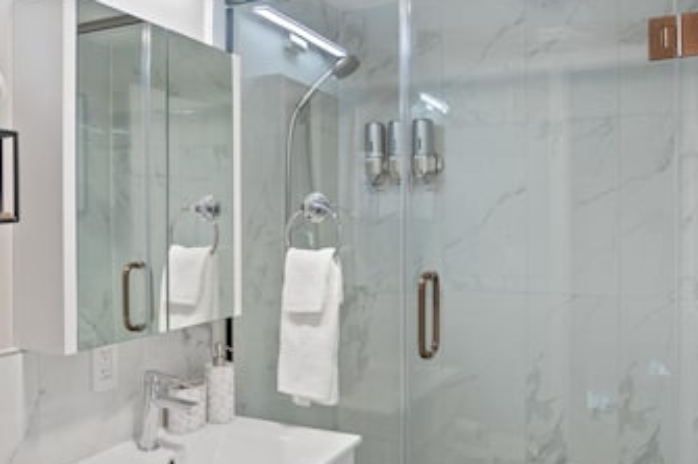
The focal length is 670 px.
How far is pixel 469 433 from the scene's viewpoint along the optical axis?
213 cm

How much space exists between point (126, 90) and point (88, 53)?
154mm

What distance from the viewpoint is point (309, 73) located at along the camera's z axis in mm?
2154

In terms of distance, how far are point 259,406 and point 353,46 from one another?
1227 millimetres

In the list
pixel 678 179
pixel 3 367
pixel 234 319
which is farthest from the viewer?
pixel 234 319

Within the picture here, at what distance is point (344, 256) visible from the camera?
6.97ft

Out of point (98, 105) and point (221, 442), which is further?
point (221, 442)

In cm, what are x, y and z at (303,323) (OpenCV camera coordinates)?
(-15, 29, 211)

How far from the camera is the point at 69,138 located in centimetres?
147

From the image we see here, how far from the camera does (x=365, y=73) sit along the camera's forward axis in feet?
6.89

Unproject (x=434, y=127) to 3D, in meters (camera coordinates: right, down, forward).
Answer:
(0.26, -0.32, 2.05)

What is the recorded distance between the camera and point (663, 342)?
1923 mm

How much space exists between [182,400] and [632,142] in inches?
57.3

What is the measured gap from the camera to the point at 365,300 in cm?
213

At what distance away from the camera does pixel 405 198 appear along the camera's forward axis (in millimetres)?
2082

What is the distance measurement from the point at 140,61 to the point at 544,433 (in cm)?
160

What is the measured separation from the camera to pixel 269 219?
2177mm

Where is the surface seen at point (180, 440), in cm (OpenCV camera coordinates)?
(-48, 59, 187)

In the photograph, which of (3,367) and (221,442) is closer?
(3,367)

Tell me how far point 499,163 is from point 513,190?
9 centimetres

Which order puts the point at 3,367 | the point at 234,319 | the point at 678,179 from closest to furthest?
1. the point at 3,367
2. the point at 678,179
3. the point at 234,319

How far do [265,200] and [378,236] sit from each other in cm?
39

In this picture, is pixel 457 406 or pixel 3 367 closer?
pixel 3 367
